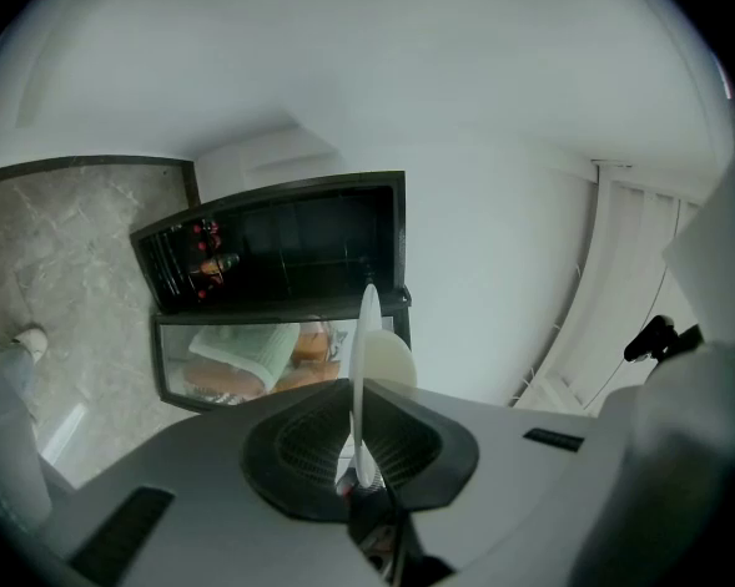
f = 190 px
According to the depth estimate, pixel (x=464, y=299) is 1112mm from the camera.
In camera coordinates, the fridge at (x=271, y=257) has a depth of 769mm.
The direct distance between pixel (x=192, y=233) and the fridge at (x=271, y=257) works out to 340mm.
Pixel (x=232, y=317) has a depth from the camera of 510mm.
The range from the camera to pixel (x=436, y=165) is 765mm.
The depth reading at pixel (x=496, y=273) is 1049mm.
